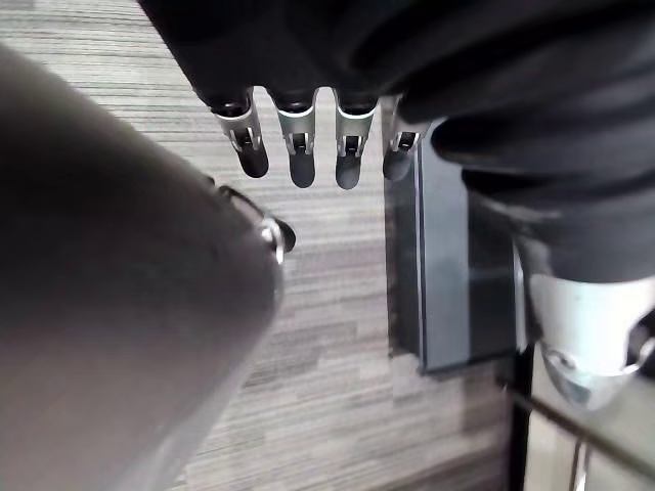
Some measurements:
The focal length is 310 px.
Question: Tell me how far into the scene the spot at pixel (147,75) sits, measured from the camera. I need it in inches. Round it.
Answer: 20 in

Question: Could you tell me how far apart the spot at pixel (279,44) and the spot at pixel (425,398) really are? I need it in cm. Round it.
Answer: 77 cm

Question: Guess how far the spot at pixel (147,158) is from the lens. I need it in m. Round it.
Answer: 0.13 m

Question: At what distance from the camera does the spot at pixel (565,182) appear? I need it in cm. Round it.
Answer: 6 cm

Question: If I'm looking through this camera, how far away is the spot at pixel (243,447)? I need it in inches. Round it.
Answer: 24 in

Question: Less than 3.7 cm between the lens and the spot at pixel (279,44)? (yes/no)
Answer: No

